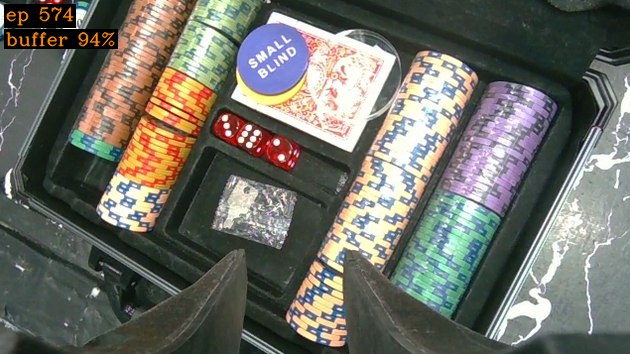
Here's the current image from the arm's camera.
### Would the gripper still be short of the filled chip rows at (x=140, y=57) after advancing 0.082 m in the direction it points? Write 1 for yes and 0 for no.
1

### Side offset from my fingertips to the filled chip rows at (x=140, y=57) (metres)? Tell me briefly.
From here, 0.102 m left.

